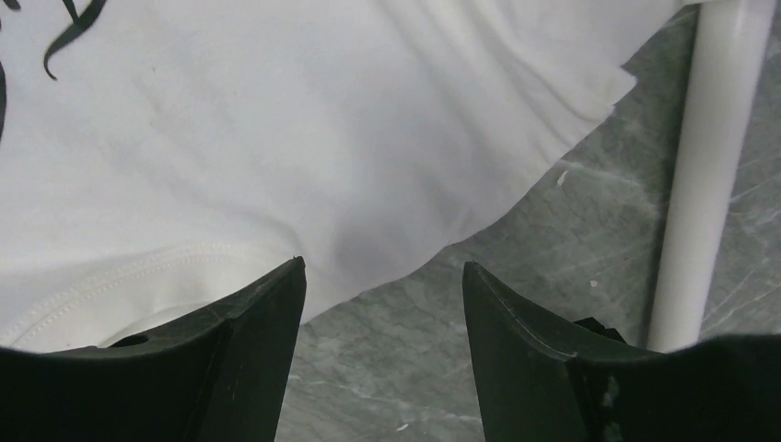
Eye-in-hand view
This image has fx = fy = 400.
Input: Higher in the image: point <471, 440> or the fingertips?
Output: the fingertips
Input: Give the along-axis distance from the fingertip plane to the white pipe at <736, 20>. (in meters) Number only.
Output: 0.093
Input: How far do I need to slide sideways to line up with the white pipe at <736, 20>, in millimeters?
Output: right: 150
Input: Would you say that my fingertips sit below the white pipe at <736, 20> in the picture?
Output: yes
